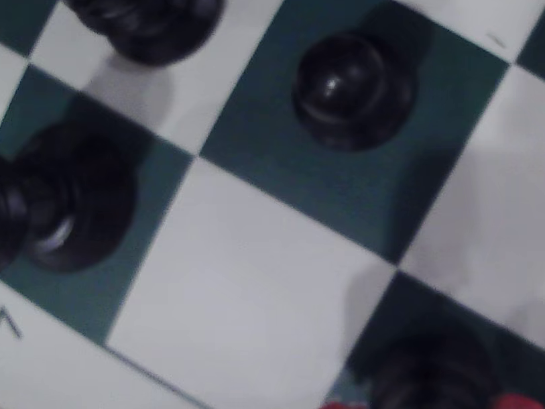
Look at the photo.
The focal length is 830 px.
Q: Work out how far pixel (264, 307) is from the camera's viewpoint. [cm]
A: About 13.4 cm from the camera.
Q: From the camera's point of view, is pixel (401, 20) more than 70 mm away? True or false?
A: True
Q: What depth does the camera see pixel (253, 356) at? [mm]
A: Pixel (253, 356) sits about 135 mm away.
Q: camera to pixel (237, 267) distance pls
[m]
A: It's roughly 0.135 m from the lens.
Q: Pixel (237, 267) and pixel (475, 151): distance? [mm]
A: They're about 42 mm apart.
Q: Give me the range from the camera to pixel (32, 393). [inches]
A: 5.6 in.
